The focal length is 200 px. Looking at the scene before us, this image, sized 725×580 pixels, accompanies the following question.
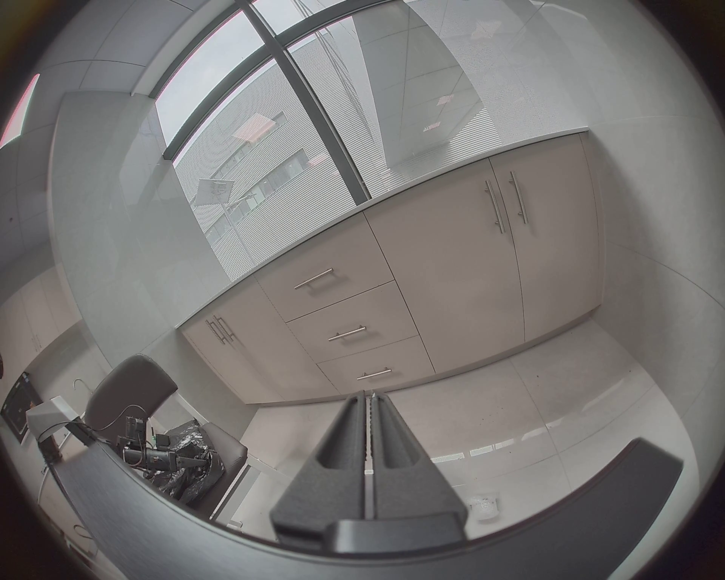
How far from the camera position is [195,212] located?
3.724 ft

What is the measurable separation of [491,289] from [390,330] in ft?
1.18

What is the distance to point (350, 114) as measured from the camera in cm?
77.5

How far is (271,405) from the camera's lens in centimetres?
114.5

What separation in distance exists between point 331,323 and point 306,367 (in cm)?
29.2

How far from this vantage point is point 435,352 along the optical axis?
0.68 meters

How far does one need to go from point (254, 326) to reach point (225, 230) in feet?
2.80

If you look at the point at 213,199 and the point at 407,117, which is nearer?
the point at 407,117

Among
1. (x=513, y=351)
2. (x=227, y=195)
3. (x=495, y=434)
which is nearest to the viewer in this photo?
(x=495, y=434)

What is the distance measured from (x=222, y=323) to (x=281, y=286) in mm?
436

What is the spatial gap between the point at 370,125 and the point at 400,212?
67.6cm

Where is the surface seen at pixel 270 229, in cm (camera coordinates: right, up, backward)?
(-56.4, 37.3, -111.1)

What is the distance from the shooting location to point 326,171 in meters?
0.92

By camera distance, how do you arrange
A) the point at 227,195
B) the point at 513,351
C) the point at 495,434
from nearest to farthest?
the point at 495,434, the point at 513,351, the point at 227,195

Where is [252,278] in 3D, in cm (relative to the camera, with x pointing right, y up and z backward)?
(-40.2, 4.3, -65.8)

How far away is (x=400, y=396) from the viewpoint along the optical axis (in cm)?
84.2

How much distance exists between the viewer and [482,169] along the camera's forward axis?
41.5cm

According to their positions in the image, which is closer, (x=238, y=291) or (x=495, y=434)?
(x=495, y=434)

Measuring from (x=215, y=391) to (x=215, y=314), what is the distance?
0.60m

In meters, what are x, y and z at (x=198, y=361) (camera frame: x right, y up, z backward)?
(-1.000, -0.440, -0.936)

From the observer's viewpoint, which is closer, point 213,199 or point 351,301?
point 351,301

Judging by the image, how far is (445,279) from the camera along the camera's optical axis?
22.06 inches

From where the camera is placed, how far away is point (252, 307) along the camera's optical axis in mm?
717
